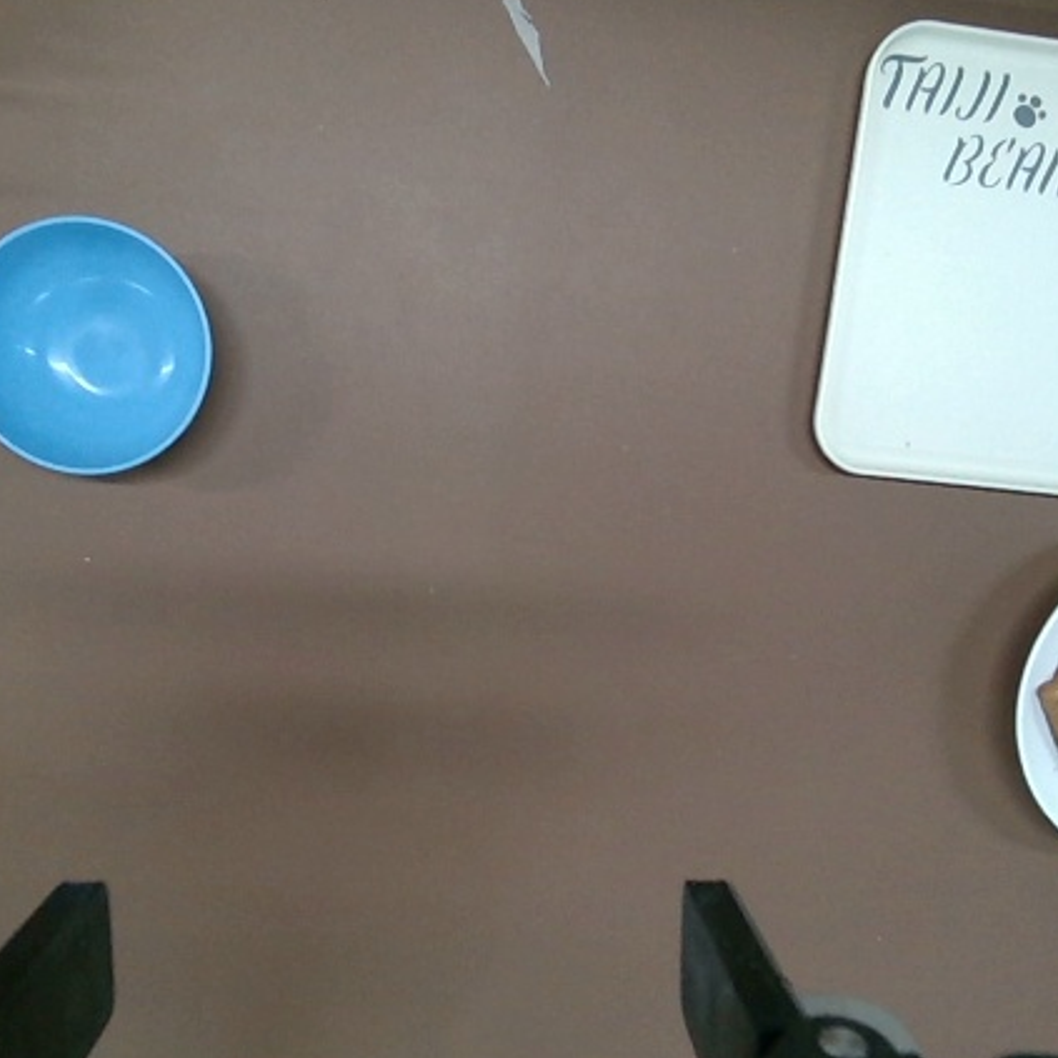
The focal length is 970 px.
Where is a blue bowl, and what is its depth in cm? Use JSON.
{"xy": [83, 348], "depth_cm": 55.0}
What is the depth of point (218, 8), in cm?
54.0
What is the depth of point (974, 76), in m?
0.571
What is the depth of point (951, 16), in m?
0.568
